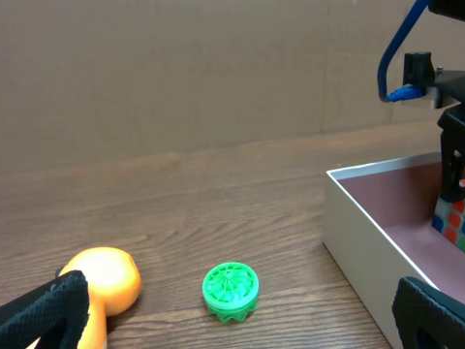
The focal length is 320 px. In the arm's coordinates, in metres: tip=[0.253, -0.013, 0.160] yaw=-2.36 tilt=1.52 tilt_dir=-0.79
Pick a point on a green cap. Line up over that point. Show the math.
Green cap: pixel (230, 281)
Spot straight below the gripper: below the picture
Error right in the picture ≈ -0.023 m
Error up in the picture ≈ 0.136 m
Picture right, in the arm's axes = (cos(yaw), sin(yaw)) = (cos(-2.36), sin(-2.36)) = (-0.710, -0.704)
Picture up, in the arm's axes = (-sin(yaw), cos(yaw)) = (0.704, -0.710)
Move = error right × picture right + error up × picture up = -0.023 × (-0.710, -0.704) + 0.136 × (0.704, -0.710) = (0.112, -0.080) m
New position = tip + move = (0.253, -0.013) + (0.112, -0.080) = (0.365, -0.093) m
Length of the move = √(0.112² + (-0.080)²) = 0.138 m
Lined up to begin with (within 0.02 m)? 0.138 ≥ 0.02, so no
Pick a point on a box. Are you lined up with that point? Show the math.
Box: pixel (385, 243)
Spot straight below the gripper: below the picture
Error right in the picture ≈ 0.097 m
Error up in the picture ≈ 0.108 m
Picture right, in the arm's axes = (cos(yaw), sin(yaw)) = (cos(-2.36), sin(-2.36)) = (-0.710, -0.704)
Picture up, in the arm's axes = (-sin(yaw), cos(yaw)) = (0.704, -0.710)
Move = error right × picture right + error up × picture up = 0.097 × (-0.710, -0.704) + 0.108 × (0.704, -0.710) = (0.007, -0.145) m
New position = tip + move = (0.253, -0.013) + (0.007, -0.145) = (0.260, -0.158) m
Length of the move = √(0.007² + (-0.145)²) = 0.145 m
Lined up (within 0.02 m)? 0.145 ≥ 0.02, so no
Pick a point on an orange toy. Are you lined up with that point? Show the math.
Orange toy: pixel (105, 263)
Spot straight below the gripper: below the picture
Error right in the picture ≈ -0.129 m
Error up in the picture ≈ 0.134 m
Picture right, in the arm's axes = (cos(yaw), sin(yaw)) = (cos(-2.36), sin(-2.36)) = (-0.710, -0.704)
Picture up, in the arm's axes = (-sin(yaw), cos(yaw)) = (0.704, -0.710)
Move = error right × picture right + error up × picture up = -0.129 × (-0.710, -0.704) + 0.134 × (0.704, -0.710) = (0.186, -0.004) m
New position = tip + move = (0.253, -0.013) + (0.186, -0.004) = (0.439, -0.017) m
Length of the move = √(0.186² + (-0.004)²) = 0.186 m
Lined up (within 0.02 m)? 0.186 ≥ 0.02, so no
